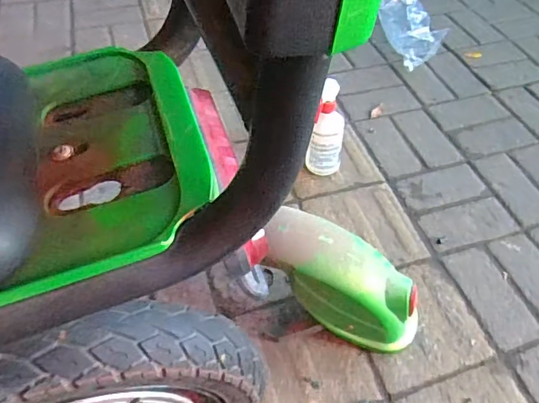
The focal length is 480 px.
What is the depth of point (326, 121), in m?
0.921
